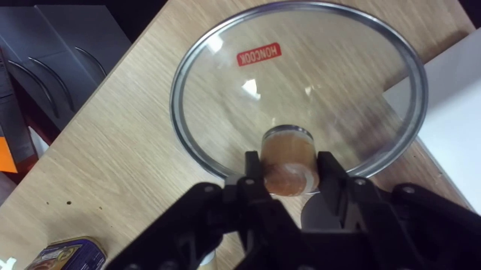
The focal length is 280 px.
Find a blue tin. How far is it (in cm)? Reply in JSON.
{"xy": [75, 254], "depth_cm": 35.9}
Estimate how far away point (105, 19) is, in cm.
95.5
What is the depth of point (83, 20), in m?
0.853
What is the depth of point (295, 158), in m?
0.149
